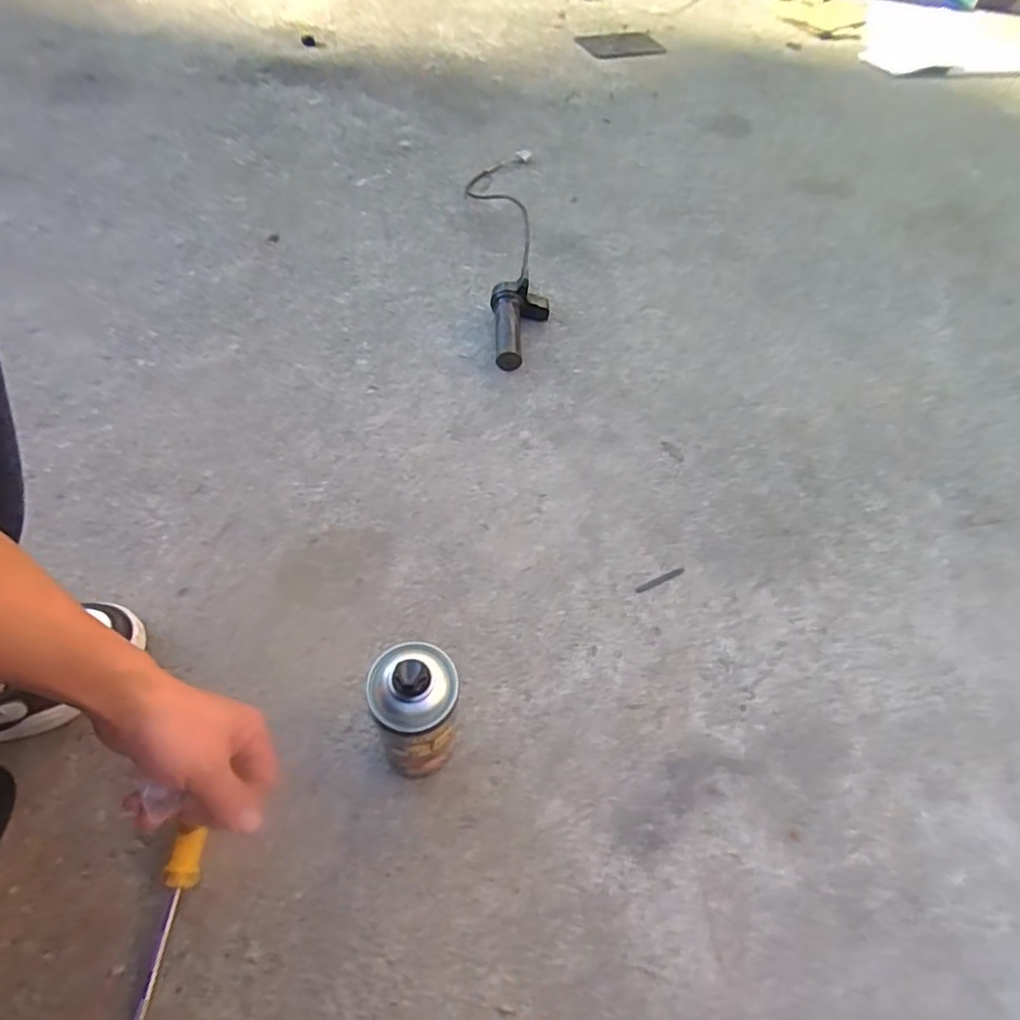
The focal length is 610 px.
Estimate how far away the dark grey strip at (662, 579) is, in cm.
65.9
